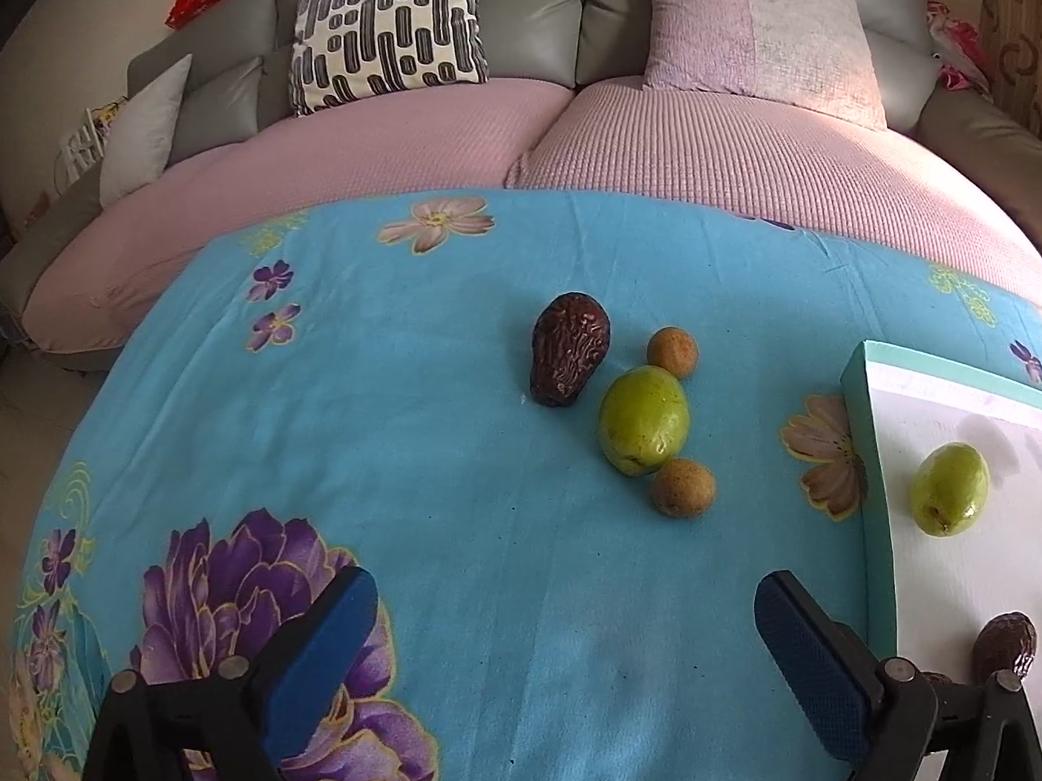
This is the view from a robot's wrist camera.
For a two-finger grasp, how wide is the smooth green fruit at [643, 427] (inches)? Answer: 1.6 in
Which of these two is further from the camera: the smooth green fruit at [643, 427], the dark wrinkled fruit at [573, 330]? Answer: the dark wrinkled fruit
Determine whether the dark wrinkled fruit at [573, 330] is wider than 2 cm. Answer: yes
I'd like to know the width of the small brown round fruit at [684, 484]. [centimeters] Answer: 2.5 cm
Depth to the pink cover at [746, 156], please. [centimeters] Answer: 36.8 cm
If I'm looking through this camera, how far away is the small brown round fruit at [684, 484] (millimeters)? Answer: 168 mm
